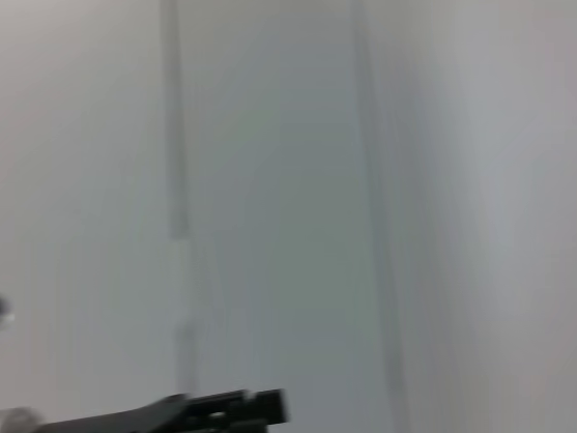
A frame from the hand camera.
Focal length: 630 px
1. what depth is the surface at (195, 17) at
Use centimetres. Answer in JSON.
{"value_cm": 94.7}
2. How far is the surface at (258, 50) from me, looking through this camera in centimetres? Answer in JSON.
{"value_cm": 86.5}
3. Which is the far one, the surface at (197, 98) or the surface at (479, 17)? Answer in JSON.
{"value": "surface at (197, 98)"}
4. How far from the surface at (258, 50) is the surface at (456, 51) in centimetres? Answer in JSON.
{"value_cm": 30.9}
